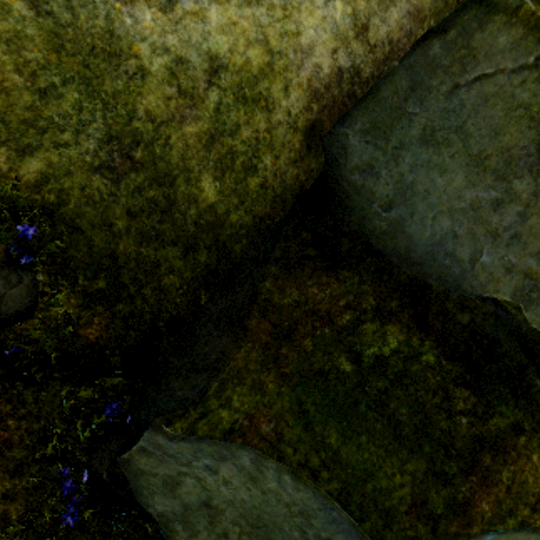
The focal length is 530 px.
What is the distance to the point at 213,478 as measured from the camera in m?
3.89

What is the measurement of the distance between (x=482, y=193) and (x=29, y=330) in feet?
10.9

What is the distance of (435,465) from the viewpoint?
3.51 metres

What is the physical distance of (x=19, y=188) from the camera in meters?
3.86

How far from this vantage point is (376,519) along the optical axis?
331cm

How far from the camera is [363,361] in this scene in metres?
3.98

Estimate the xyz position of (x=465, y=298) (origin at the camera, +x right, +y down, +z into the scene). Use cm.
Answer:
(154, 22, 404)

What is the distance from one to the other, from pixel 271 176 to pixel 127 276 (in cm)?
150

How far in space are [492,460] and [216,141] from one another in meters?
3.24

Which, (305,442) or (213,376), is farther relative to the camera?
(213,376)

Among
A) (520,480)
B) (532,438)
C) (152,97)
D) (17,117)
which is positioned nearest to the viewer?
(520,480)

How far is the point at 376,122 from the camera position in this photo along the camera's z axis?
4280mm

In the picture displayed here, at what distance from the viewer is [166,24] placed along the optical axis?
435cm

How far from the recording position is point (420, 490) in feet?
11.1

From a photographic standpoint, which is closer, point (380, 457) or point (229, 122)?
point (380, 457)

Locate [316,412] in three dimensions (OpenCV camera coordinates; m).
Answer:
(0.34, 0.99, 3.71)

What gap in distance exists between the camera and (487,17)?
3.55 m

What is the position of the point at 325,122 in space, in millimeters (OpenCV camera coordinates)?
(514, -1306, 4733)

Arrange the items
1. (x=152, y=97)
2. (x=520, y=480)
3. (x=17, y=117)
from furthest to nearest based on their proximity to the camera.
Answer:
1. (x=152, y=97)
2. (x=17, y=117)
3. (x=520, y=480)

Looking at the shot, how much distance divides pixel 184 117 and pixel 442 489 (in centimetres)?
335

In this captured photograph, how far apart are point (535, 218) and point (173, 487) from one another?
3287mm

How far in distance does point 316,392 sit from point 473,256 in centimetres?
154

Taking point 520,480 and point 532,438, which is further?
point 532,438
